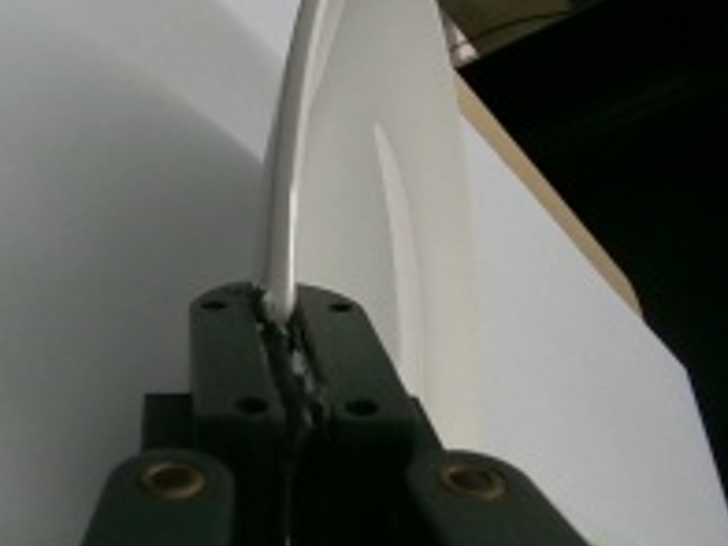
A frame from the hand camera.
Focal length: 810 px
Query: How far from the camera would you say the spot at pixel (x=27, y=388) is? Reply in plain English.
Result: 14.3cm, roughly.
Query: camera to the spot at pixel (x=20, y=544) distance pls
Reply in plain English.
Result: Approximately 13.0cm.
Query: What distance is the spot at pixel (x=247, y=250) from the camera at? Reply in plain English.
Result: Estimated at 22.6cm.
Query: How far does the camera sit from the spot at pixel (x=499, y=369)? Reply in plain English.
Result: 37.8cm.
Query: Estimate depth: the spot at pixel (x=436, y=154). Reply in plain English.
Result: Maybe 25.9cm.
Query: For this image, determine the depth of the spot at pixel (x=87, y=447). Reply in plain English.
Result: Around 15.1cm.
